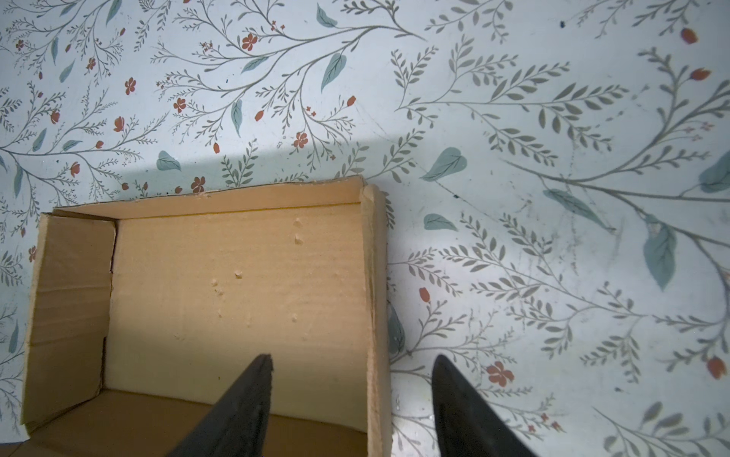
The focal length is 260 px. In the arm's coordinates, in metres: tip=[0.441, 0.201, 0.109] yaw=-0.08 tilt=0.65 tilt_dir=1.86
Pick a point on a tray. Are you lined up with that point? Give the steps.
Tray: at (237, 285)
Where the gripper would land, going straight down: (381, 317)
Gap right in the image ≈ -0.124 m
Gap up in the image ≈ 0.017 m
Image right, in the arm's axes = (cos(yaw), sin(yaw)) = (cos(-0.08), sin(-0.08)) = (0.997, -0.080)
Image up, in the arm's axes = (-sin(yaw), cos(yaw)) = (0.080, 0.997)
Move = gap right · image right + gap up · image up = -0.124 · (0.997, -0.080) + 0.017 · (0.080, 0.997) = (-0.122, 0.027) m
Target = tip + move = (0.441, 0.201) + (-0.122, 0.027) = (0.319, 0.228) m
Distance to move = √((-0.122)² + 0.027²) = 0.125 m
Lined up (within 0.02 m)? 0.125 ≥ 0.02, so no
